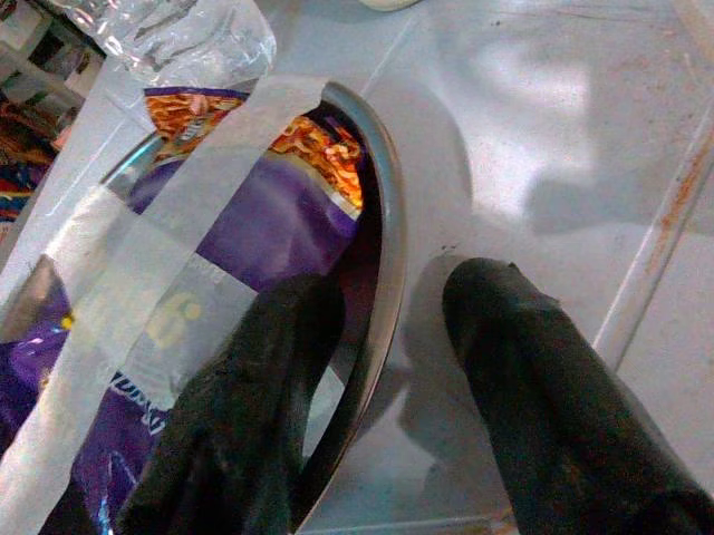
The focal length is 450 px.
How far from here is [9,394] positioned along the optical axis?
0.130m

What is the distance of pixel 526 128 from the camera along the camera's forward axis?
11.4 cm

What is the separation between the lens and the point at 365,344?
88mm

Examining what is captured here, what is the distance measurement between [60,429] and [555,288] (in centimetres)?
11.9

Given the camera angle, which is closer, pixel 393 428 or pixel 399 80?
pixel 393 428

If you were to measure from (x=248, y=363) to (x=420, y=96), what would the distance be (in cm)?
10.5

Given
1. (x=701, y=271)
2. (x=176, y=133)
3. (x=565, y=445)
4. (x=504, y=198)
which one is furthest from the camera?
(x=176, y=133)

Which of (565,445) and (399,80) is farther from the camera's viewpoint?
(399,80)

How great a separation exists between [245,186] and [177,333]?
0.041 meters

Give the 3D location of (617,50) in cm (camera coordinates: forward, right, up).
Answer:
(11.1, 6.5, 5.3)

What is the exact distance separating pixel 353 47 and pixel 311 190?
3.46 inches

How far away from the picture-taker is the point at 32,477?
108 mm

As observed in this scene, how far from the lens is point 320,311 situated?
9.0 cm

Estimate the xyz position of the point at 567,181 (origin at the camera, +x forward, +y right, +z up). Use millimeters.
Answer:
(103, 48, 19)

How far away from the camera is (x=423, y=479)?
86 millimetres

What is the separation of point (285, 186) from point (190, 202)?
2.6 centimetres

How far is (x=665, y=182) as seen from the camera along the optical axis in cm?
9.2

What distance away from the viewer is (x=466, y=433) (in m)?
0.084

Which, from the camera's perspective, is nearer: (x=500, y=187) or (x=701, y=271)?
(x=701, y=271)

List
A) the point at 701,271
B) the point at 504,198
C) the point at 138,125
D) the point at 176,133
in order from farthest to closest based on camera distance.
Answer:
1. the point at 138,125
2. the point at 176,133
3. the point at 504,198
4. the point at 701,271

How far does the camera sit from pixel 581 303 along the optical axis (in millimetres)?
85

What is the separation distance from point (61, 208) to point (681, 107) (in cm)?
32.8

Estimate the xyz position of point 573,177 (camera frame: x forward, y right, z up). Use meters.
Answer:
(0.102, 0.050, 0.020)
